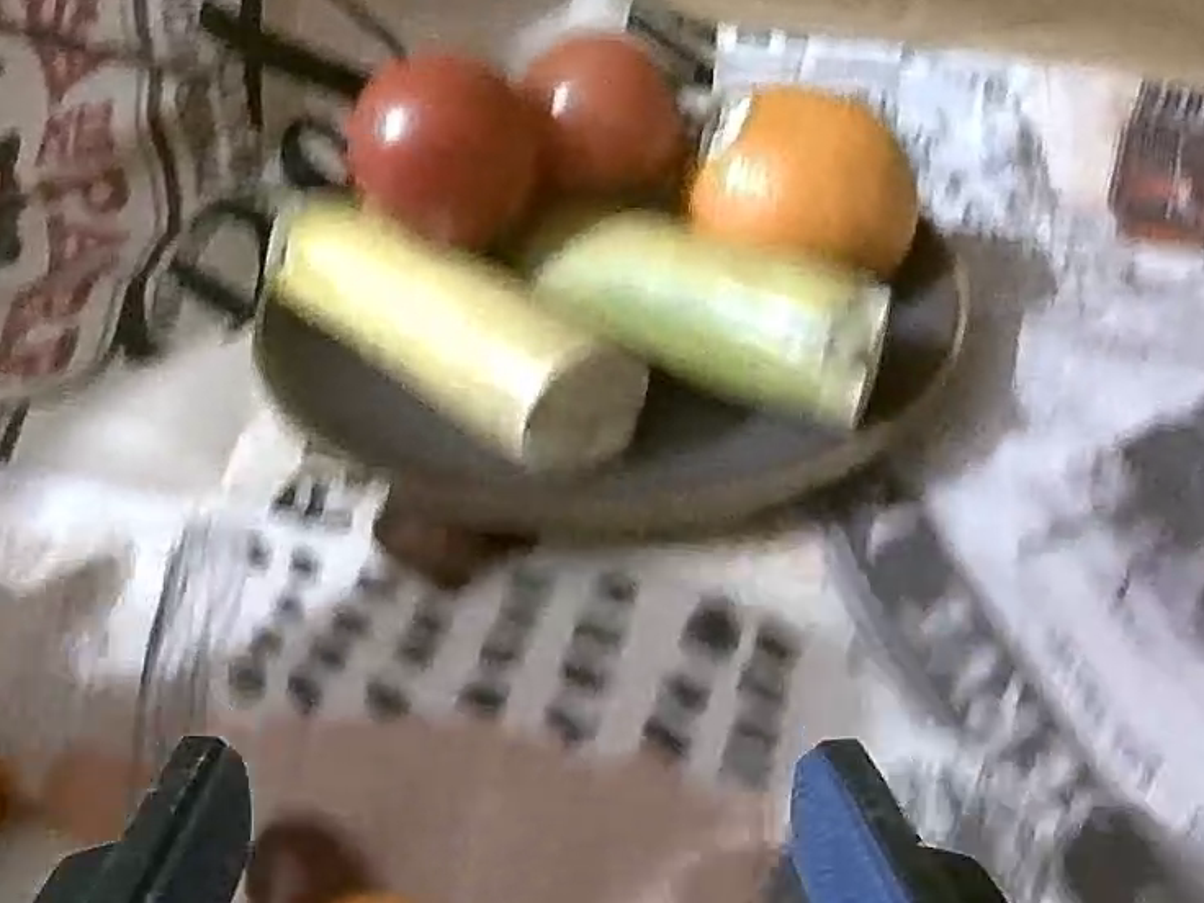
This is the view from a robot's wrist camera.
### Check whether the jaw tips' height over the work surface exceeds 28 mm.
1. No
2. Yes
2

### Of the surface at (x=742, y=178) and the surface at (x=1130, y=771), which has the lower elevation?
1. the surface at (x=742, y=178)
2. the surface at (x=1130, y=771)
2

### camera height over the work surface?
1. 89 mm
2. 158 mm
2

